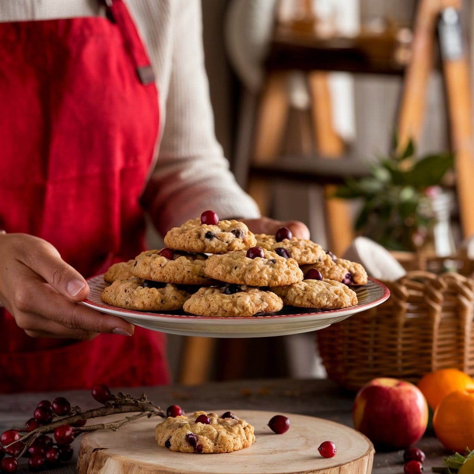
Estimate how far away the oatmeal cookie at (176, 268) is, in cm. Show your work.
Edges: (132, 272), (210, 280)
True span ≈ 7.0 cm
Span in the image = √((210 - 132)² + (280 - 272)²) = 78 px
Focal length ≈ 1650 px
Depth = focal length · true span / span in the image = 1650 · 7.0 / 78 = 148.1 cm
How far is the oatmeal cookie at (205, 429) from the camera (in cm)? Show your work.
Edges: (154, 432), (254, 432)
True span ≈ 8.6 cm
Span in the image = 254 - 154 = 100 px
Depth = focal length · true span / span in the image = 1650 · 8.6 / 100 = 141.9 cm
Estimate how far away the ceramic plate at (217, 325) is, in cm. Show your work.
Edges: (84, 300), (380, 304)
True span ≈ 24.7 cm
Span in the image = √((380 - 84)² + (304 - 300)²) = 296 px
Depth = focal length · true span / span in the image = 1650 · 24.7 / 296 = 137.7 cm
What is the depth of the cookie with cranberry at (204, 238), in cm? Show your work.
Edges: (164, 237), (256, 240)
True span ≈ 8.2 cm
Span in the image = √((256 - 164)² + (240 - 237)²) = 92 px
Depth = focal length · true span / span in the image = 1650 · 8.2 / 92 = 147.1 cm
